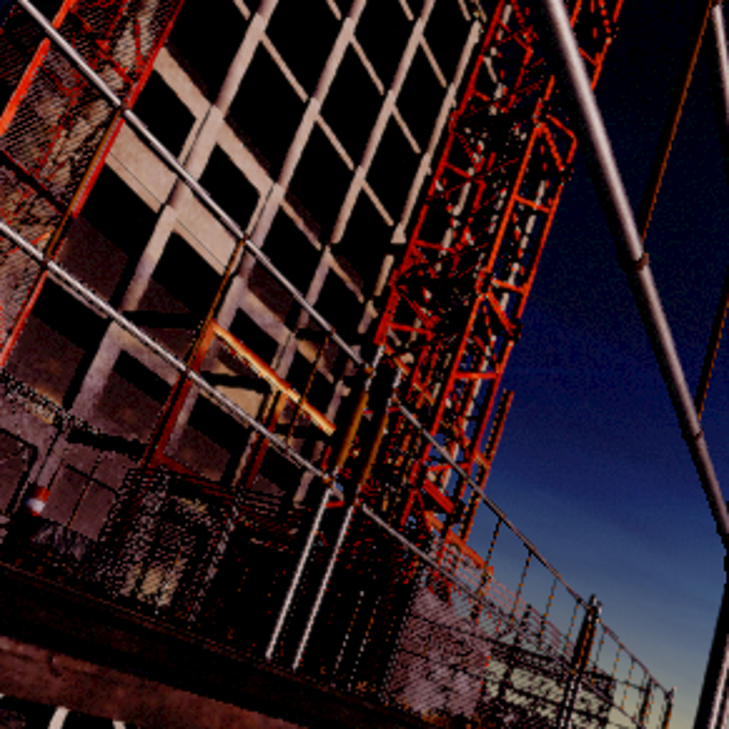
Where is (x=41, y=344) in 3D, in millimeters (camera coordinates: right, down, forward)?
(-11204, -691, 26397)

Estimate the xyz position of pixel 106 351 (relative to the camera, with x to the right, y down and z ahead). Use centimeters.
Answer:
(-798, -37, 2372)

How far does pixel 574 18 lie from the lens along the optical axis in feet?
74.9

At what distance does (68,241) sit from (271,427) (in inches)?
392

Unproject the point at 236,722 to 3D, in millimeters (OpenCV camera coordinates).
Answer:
(-116, 321, 686)

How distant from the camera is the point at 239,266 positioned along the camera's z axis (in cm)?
2859

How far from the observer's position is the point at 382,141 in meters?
38.9

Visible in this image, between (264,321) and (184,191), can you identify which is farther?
(264,321)

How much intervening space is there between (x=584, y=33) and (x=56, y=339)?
19240 mm

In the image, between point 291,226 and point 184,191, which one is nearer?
point 184,191

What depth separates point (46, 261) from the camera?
6.64 feet

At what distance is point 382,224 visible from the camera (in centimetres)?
3757

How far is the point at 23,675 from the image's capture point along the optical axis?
489 mm

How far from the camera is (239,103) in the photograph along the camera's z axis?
32.7m

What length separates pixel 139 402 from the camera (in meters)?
30.4

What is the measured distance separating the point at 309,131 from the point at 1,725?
25.6m

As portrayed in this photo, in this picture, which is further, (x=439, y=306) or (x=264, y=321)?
(x=264, y=321)

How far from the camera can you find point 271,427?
972 inches

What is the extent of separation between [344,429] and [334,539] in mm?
465

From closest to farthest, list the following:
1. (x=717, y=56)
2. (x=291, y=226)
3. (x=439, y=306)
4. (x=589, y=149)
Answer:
(x=589, y=149), (x=717, y=56), (x=439, y=306), (x=291, y=226)

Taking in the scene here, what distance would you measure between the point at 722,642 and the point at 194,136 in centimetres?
2631

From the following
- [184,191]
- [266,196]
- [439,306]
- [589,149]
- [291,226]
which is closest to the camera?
[589,149]

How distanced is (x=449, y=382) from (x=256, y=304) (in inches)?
505
